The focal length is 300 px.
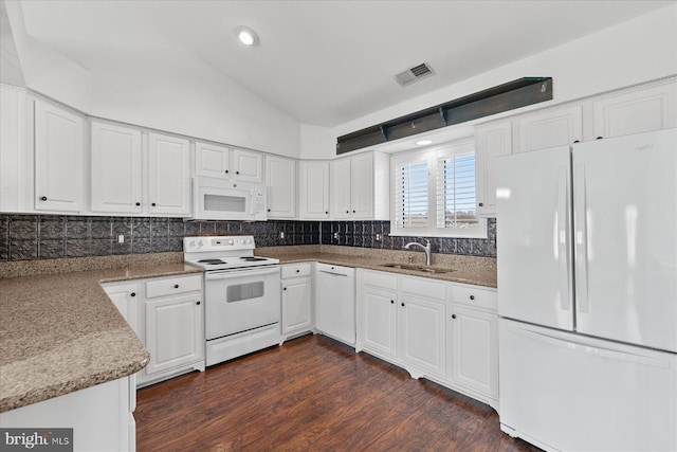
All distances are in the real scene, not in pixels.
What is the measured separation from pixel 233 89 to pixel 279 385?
9.87 feet

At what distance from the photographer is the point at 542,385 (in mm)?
1741

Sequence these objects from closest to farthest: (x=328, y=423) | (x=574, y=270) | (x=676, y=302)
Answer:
(x=676, y=302) → (x=574, y=270) → (x=328, y=423)

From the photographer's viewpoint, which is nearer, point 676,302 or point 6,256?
point 676,302

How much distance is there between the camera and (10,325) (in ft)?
3.77

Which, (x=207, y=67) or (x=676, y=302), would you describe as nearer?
(x=676, y=302)

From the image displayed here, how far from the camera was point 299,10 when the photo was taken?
228 cm

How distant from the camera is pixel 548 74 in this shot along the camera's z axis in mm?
2139

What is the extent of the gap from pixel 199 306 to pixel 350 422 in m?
1.62

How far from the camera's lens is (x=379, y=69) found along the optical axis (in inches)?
106

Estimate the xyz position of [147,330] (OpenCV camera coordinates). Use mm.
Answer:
(-1538, 844, 2432)

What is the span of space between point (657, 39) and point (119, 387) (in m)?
3.08

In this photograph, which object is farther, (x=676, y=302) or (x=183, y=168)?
(x=183, y=168)

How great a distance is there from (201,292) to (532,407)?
2617 mm

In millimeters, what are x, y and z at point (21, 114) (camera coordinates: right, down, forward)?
(-2057, -721, 1960)

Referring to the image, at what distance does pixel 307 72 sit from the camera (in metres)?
2.99

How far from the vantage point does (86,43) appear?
2402mm

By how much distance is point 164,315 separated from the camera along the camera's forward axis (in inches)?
99.3

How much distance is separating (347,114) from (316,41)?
1.11m

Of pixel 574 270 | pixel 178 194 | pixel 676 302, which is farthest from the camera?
pixel 178 194

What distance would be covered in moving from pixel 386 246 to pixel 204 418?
8.04 feet

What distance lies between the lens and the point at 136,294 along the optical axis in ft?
7.82

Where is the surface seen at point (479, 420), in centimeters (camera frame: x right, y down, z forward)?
(95, 131, 204)
